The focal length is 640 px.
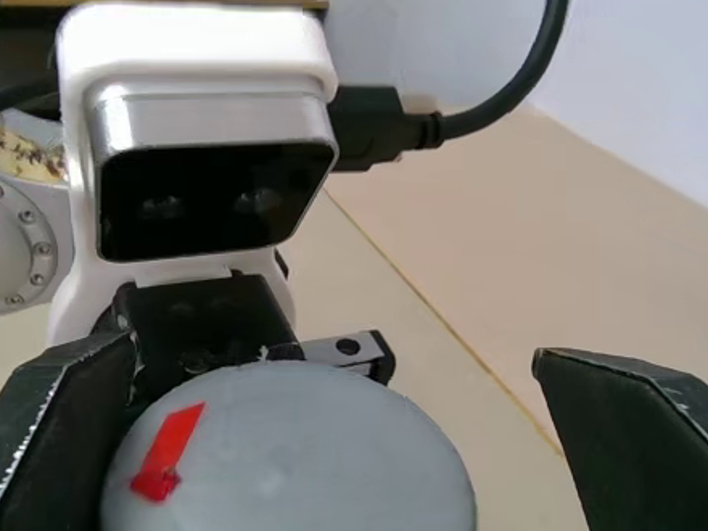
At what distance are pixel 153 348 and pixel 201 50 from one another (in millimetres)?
60

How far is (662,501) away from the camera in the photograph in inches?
2.88

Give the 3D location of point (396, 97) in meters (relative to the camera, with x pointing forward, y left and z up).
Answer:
(0.144, -0.009, 0.037)

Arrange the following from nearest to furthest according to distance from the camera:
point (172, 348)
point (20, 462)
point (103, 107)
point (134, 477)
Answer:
point (20, 462), point (134, 477), point (103, 107), point (172, 348)

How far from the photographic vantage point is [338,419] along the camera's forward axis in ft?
0.29

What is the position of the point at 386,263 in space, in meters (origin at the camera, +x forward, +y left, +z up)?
(0.518, -0.026, 0.001)

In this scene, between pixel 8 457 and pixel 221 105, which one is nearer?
pixel 8 457

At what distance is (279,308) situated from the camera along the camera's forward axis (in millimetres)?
148

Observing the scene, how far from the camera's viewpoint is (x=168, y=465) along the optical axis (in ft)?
0.26

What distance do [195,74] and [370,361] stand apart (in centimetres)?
8.3

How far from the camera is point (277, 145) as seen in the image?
0.369 feet

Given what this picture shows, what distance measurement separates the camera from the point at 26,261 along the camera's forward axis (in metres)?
0.20

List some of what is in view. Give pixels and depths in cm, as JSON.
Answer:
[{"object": "lid", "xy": [290, 481], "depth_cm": 7.8}]

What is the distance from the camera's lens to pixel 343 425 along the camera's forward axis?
87mm

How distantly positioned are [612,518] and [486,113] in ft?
0.33

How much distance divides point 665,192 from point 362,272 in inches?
17.41

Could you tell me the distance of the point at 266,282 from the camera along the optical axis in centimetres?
15.3
